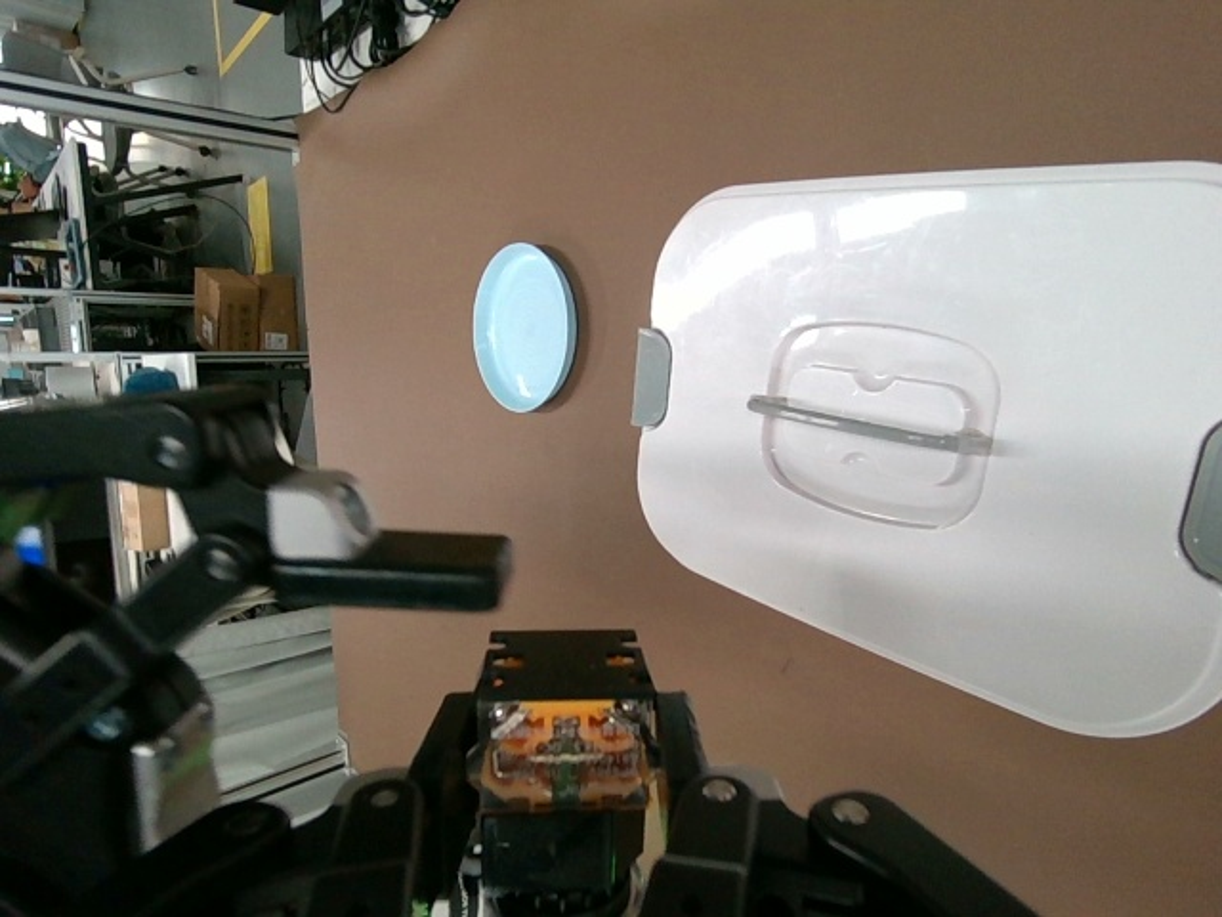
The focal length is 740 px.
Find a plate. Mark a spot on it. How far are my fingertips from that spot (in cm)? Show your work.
Where the fingertips would meet: pixel (566, 730), depth ~ 16.4 cm
Plate: pixel (524, 297), depth ~ 80.5 cm
Forward = object depth - fingertip depth = 80.5 - 16.4 = 64.1 cm
Right of the fingertips ~ -8.8 cm
Down from the fingertips ~ -23.9 cm
Total distance = sqrt(forward**2 + right**2 + down**2) = sqrt(64.1**2 + (-8.8)**2 + (-23.9)**2) = 69.0 cm
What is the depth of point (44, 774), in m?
0.141
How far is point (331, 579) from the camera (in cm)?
14.4
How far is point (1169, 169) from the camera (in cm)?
27.7
